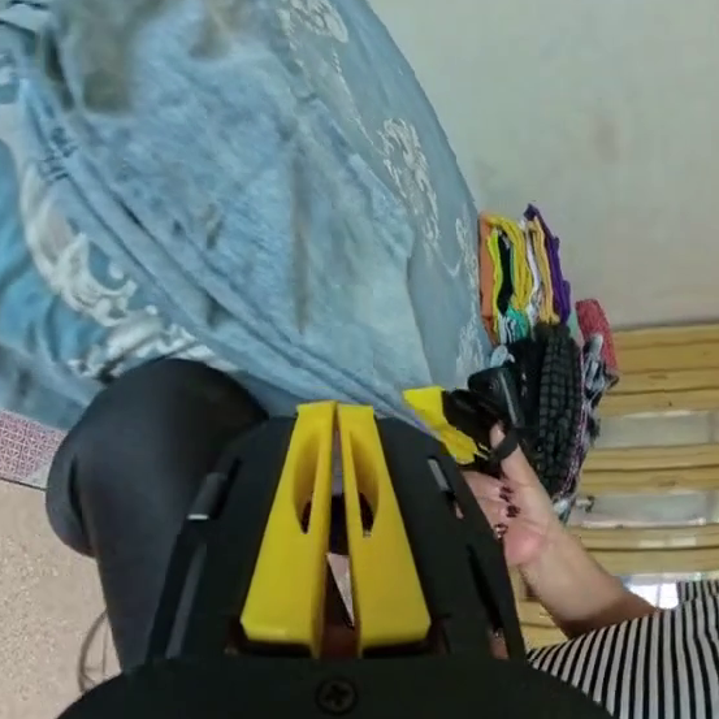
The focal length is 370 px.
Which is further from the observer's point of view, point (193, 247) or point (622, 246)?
point (622, 246)

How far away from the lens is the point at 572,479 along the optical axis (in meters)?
0.76

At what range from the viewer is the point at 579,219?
125.0cm

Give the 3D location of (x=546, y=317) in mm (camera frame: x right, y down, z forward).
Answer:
(547, -136, 1005)

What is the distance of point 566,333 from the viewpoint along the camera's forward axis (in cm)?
91.5

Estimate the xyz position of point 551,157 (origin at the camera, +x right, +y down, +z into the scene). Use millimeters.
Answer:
(643, -697, 1059)

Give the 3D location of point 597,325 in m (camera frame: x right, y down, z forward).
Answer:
(1.000, -0.175, 1.373)

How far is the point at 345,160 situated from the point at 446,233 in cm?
46.6

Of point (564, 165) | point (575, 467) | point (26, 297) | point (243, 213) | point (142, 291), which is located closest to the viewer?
point (26, 297)

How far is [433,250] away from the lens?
27.13 inches

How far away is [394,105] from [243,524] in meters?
0.79

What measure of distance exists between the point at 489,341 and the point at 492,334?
0.05m

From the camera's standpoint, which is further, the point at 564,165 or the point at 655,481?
the point at 655,481

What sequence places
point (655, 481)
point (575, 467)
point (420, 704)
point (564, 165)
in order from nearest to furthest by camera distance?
point (420, 704)
point (575, 467)
point (564, 165)
point (655, 481)

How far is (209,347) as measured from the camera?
0.21 m

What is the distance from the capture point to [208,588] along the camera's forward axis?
5.9 centimetres

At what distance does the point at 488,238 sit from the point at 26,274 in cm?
125.2

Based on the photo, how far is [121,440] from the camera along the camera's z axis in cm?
16.8

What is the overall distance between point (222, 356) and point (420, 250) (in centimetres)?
48.3

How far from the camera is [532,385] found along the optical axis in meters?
0.92

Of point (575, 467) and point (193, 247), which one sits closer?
point (193, 247)

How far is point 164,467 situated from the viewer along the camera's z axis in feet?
0.55

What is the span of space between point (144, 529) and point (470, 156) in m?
1.33
